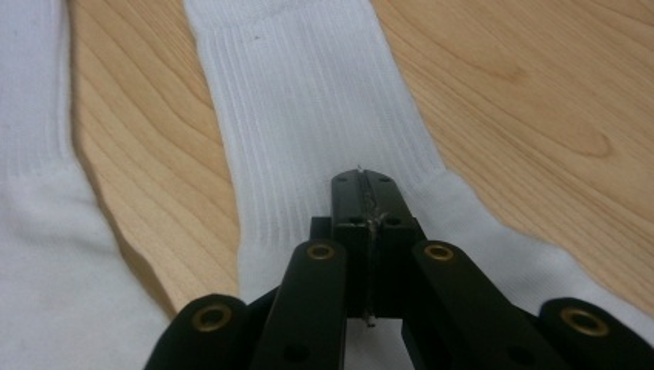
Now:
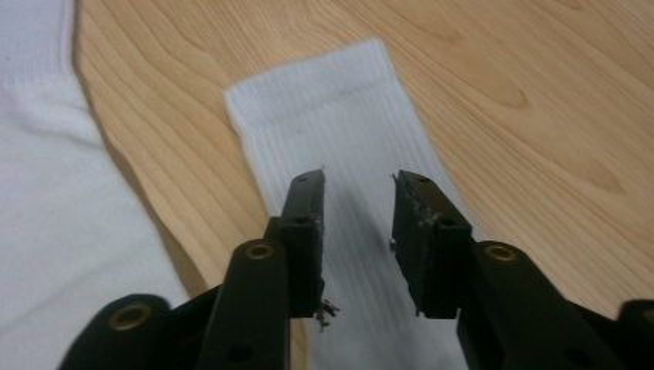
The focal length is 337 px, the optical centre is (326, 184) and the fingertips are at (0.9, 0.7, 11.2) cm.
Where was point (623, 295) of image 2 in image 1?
out of view
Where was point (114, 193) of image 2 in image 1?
[135, 310]
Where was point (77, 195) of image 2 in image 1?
[91, 316]
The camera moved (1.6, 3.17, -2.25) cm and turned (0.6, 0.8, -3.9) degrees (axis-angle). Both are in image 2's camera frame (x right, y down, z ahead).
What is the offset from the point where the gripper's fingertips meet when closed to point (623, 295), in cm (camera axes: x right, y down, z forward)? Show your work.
In image 1: out of view, so can't triangulate
Depth by eye ≈ 12.4 cm
Right of the camera ≈ 11.1 cm
Down from the camera ≈ 4.1 cm
Offset = (right, down, depth) - fingertips = (11.1, 4.1, 12.4) - (0.9, 0.7, 11.2) = (10.2, 3.4, 1.2) cm
Between the fingers? no
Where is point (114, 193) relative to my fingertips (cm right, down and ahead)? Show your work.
In image 1: (135, 310)
Lens distortion: small
Without the rotation = (135, 310) rotated by (-0.6, -0.8, 3.9) degrees = (120, 301)
Disparity in y = 301 - 193 = 108 px
Pixels from centre = 301 - 184 = 117 px
Depth = (focal length * move down - pixels from centre * move ahead) / disparity = (337 * 3.17 - 117 * (-2.25)) / 108 = (1068.29 - (-263.25)) / 108 = 1331.54 / 108 = 12.3 cm
Right of the camera = (x - centre x) * depth / focal length = (114 - 326) * 12.3 / 337 = -7.7 cm
Down from the camera = (y - centre y) * depth / focal length = (193 - 184) * 12.3 / 337 = 0.3 cm
Offset = (right, down, depth) - fingertips = (-7.7, 0.3, 12.3) - (0.9, 0.7, 11.2) = (-8.6, -0.4, 1.1) cm
Between the fingers? no
